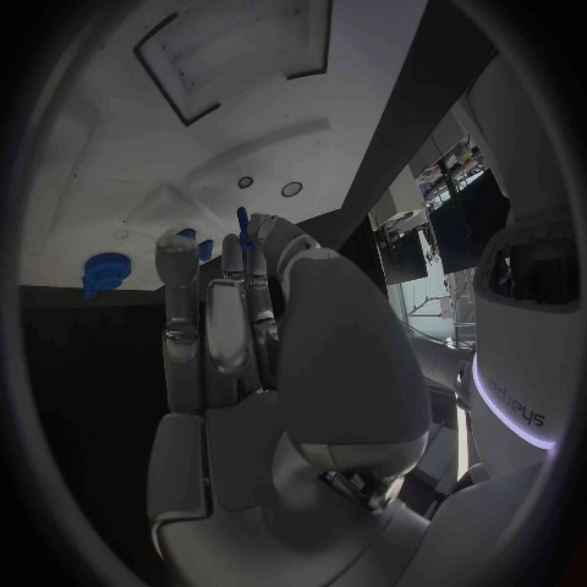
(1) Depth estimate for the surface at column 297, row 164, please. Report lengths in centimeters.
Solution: 12.5 cm.
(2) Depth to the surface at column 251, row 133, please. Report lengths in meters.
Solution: 0.087 m.
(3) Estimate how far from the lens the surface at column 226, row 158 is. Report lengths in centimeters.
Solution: 9.6 cm.
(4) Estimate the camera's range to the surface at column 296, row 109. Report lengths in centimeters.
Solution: 7.9 cm.
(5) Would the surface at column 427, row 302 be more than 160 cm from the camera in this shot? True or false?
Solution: True.
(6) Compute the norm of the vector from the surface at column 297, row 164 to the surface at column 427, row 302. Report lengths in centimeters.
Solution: 422.0 cm.
